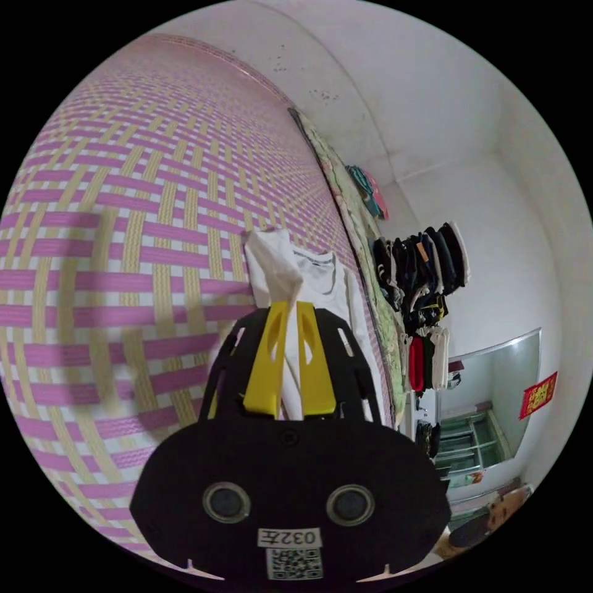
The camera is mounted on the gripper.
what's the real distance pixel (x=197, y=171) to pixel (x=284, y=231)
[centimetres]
16 cm
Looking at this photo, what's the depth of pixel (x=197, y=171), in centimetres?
18 cm
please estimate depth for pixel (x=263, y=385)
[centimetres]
7 cm
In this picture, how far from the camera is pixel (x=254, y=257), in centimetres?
22 cm
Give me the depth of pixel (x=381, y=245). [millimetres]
791 mm
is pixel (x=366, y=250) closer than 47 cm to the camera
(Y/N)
N
